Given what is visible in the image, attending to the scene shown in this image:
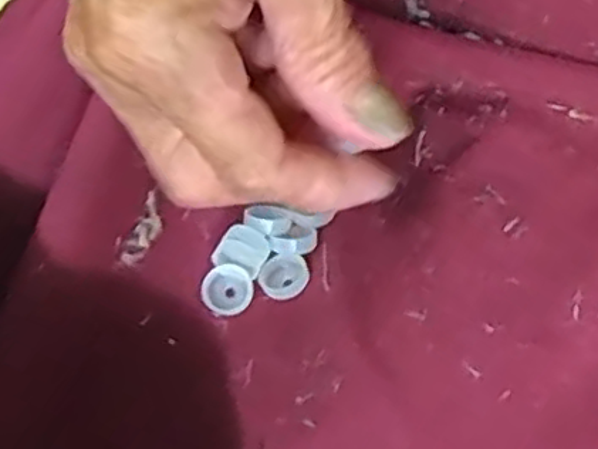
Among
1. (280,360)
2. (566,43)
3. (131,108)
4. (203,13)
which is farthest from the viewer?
(280,360)

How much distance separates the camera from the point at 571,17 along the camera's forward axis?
230mm

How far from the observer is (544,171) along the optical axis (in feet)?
0.811

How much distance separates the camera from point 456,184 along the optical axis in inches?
9.87

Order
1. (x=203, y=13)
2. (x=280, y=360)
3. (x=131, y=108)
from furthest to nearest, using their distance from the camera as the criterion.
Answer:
(x=280, y=360)
(x=131, y=108)
(x=203, y=13)

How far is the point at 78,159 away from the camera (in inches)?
10.13

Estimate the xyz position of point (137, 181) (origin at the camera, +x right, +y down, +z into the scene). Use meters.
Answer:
(-0.051, -0.014, 0.267)

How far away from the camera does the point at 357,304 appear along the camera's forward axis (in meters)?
0.253

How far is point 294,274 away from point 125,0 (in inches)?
5.16

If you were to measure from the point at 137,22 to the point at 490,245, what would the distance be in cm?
12.1

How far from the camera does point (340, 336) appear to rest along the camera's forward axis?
0.816ft

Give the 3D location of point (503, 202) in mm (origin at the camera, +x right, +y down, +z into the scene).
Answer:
(61, -7, 245)

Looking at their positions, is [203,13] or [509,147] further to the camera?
[509,147]

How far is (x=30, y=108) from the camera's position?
26.3cm

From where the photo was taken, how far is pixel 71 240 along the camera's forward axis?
0.839ft

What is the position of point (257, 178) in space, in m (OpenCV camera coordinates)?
(-0.010, -0.011, 0.204)

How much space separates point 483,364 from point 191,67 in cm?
11.2

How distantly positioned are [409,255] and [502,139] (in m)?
0.046

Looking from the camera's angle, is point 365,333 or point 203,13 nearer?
point 203,13

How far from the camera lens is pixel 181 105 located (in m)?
0.189

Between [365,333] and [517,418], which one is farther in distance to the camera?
[365,333]

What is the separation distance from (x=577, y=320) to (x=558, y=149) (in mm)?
54

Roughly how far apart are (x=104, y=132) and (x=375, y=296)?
97 mm
